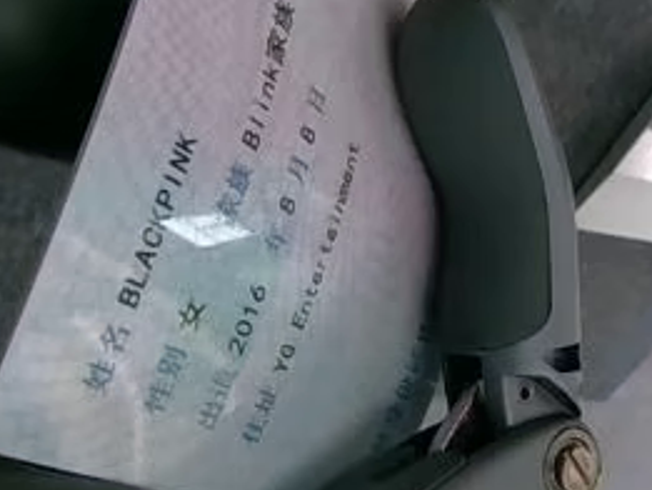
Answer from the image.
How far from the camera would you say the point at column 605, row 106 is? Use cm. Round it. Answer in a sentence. From the viewpoint of this photo, the point at column 605, row 106 is 145 cm away.
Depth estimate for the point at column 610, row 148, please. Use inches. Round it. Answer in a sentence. From the lens, the point at column 610, row 148 is about 60 in away.
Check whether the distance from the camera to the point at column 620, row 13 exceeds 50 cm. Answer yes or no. Yes.
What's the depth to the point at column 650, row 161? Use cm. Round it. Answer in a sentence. Relative to the camera, the point at column 650, row 161 sits at a depth of 152 cm.
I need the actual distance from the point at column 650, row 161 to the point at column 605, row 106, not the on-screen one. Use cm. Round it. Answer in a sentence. A string stretched from the point at column 650, row 161 to the point at column 605, row 106 would measure 14 cm.
